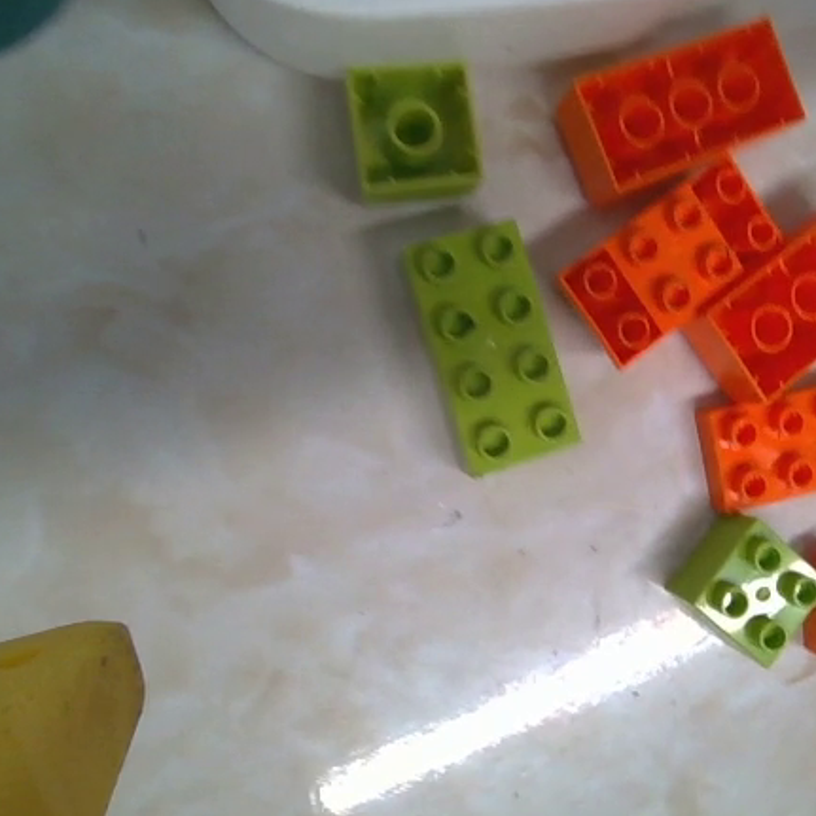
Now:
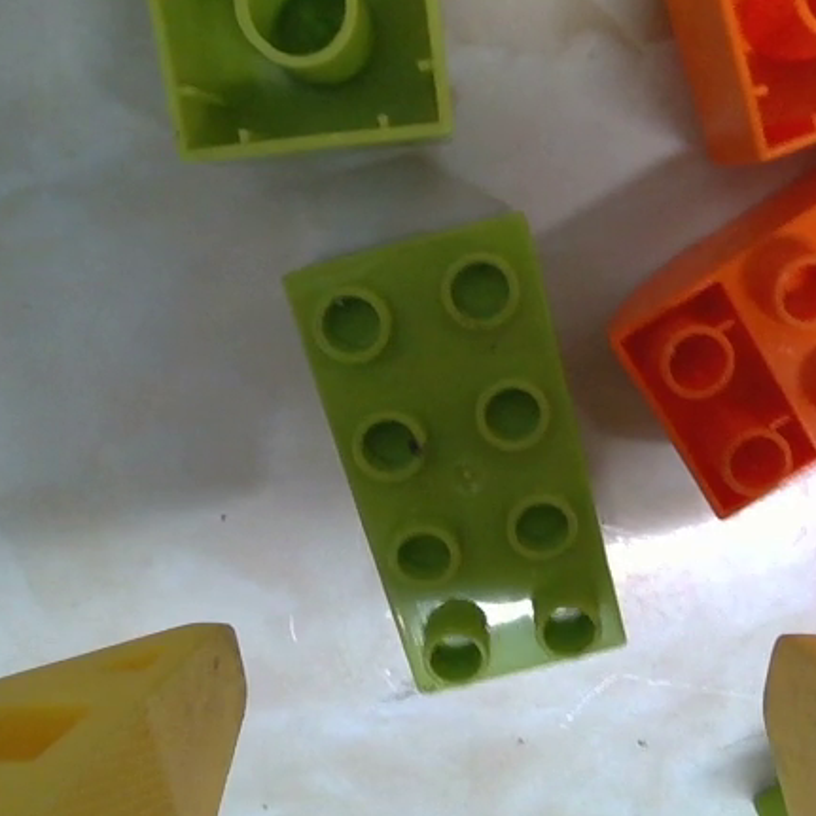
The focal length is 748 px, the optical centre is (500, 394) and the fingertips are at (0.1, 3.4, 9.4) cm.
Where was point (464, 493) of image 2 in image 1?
[495, 348]
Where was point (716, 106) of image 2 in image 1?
[592, 176]
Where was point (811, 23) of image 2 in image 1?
[629, 139]
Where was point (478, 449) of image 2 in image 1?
[501, 326]
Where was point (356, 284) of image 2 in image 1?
[442, 245]
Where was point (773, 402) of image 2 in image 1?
[636, 304]
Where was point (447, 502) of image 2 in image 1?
[487, 354]
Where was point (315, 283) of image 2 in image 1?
[421, 246]
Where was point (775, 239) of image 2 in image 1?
[627, 227]
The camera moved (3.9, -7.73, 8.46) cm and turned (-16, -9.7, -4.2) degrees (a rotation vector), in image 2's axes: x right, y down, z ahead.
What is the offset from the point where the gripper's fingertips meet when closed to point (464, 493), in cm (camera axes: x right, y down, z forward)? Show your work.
In image 1: (495, 348)
Lens distortion: small
Corrected for the turn = (495, 348) rotated by (16, 9.7, 4.2) degrees = (639, 131)
Disparity in y = 131 - 493 = -362 px
Pixels from centre = 131 - 394 = -263 px
Depth = (focal length × move down - pixels from centre × move ahead) / disparity = (748 × (-7.73) - (-263) × 8.46) / (-362) = (-5782.04 - (-2224.98)) / (-362) = -3557.06 / (-362) = 9.8 cm
Right of the camera = (x - centre x) × depth / focal length = (464 - 500) × 9.8 / 748 = -0.5 cm
Down from the camera = (y - centre y) × depth / focal length = (493 - 394) × 9.8 / 748 = 1.3 cm
From the fingertips = (right, down, depth) - fingertips = (-0.5, 1.3, 9.8) - (0.1, 3.4, 9.4) = (-0.6, -2.1, 0.4) cm
Between the fingers? maybe
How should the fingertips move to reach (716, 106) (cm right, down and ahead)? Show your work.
In image 1: (592, 176)
Lens distortion: small
Corrected for the turn = (592, 176) rotated by (16, 9.7, 4.2) degrees = (775, -79)
Disparity in y = -79 - 106 = -185 px
Pixels from centre = -79 - 394 = -473 px
Depth = (focal length × move down - pixels from centre × move ahead) / disparity = (748 × (-7.73) - (-473) × 8.46) / (-185) = (-5782.04 - (-4001.58)) / (-185) = -1780.46 / (-185) = 9.6 cm
Right of the camera = (x - centre x) × depth / focal length = (716 - 500) × 9.6 / 748 = 2.8 cm
Down from the camera = (y - centre y) × depth / focal length = (106 - 394) × 9.6 / 748 = -3.7 cm
From the fingertips = (right, down, depth) - fingertips = (2.8, -3.7, 9.6) - (0.1, 3.4, 9.4) = (2.7, -7.1, 0.2) cm
Between the fingers? no
